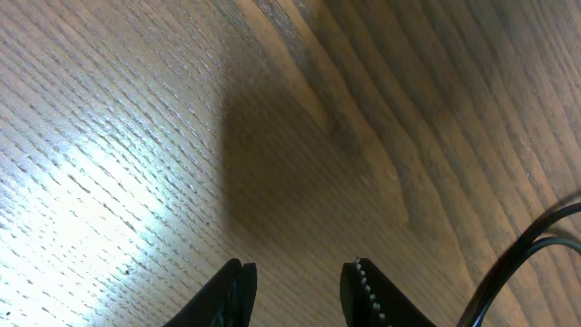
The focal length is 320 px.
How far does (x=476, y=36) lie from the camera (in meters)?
0.133

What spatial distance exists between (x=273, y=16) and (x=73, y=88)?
73 mm

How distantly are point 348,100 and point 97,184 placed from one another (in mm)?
100

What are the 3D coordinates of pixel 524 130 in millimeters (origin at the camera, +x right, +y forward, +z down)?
(112, 149, -16)

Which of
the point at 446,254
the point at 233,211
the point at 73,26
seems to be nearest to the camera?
the point at 73,26

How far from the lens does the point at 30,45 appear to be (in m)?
0.104

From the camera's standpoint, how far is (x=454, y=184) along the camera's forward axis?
5.85 inches

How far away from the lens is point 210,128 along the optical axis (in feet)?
0.397

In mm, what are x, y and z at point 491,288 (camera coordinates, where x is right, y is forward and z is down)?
(110, 169, 68)

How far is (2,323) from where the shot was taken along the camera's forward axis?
0.124m

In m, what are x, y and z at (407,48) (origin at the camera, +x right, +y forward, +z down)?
(0.047, 0.128, -0.047)

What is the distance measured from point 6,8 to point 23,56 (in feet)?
0.046

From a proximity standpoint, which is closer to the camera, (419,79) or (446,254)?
(419,79)

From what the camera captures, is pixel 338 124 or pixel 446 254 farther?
pixel 446 254

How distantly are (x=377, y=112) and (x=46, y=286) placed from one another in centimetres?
14.6

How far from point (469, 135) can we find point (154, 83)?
0.440ft

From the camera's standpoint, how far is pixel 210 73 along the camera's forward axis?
0.116 metres

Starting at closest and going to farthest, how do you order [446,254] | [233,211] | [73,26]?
[73,26] < [233,211] < [446,254]

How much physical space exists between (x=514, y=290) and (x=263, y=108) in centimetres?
17.1

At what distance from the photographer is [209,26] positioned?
0.112 m

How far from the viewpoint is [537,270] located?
0.173 m

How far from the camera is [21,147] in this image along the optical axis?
111 millimetres

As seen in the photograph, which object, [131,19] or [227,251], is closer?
[131,19]
